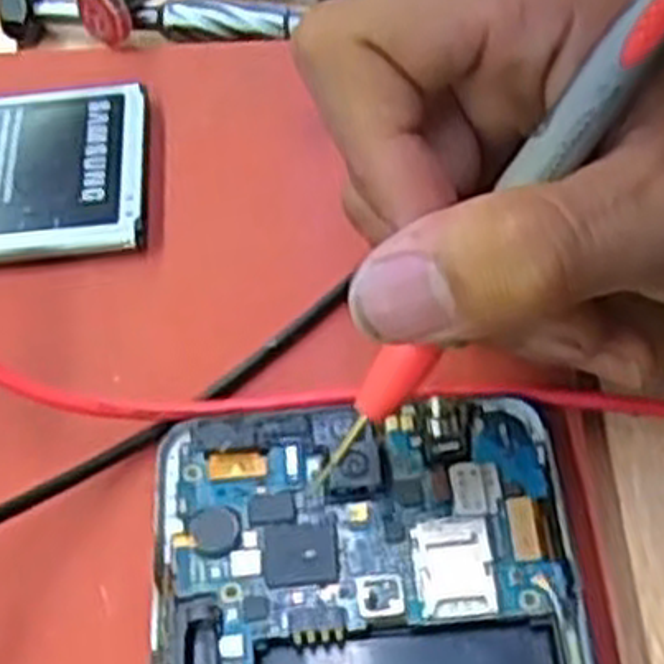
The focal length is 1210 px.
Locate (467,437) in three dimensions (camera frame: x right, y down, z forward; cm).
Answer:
(2.7, 2.1, 24.1)

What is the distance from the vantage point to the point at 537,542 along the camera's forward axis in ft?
0.75

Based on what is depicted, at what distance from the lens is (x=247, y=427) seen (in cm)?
24.6

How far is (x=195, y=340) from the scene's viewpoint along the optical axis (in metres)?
0.26

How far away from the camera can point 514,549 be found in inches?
8.94

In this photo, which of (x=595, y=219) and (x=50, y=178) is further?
(x=50, y=178)

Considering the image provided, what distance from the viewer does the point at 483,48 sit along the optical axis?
207 mm

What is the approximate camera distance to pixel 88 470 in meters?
0.24

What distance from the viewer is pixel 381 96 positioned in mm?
204

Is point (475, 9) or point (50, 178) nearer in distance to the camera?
point (475, 9)

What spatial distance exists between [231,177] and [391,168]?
93 millimetres

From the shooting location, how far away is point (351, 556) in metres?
0.23

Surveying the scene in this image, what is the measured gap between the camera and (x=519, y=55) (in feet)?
0.68

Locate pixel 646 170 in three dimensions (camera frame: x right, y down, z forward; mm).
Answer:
(54, -27, 203)

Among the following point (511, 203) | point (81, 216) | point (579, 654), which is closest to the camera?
point (511, 203)

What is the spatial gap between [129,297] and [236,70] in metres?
0.08

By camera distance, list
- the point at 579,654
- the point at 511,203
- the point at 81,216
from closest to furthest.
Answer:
the point at 511,203 < the point at 579,654 < the point at 81,216

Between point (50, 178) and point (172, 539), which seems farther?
point (50, 178)

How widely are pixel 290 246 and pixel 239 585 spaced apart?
0.279ft

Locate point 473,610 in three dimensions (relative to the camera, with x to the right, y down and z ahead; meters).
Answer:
(0.025, 0.050, 0.221)

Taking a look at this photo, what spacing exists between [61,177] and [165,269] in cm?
3.5

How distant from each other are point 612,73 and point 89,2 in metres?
0.16

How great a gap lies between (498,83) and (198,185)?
9.9cm
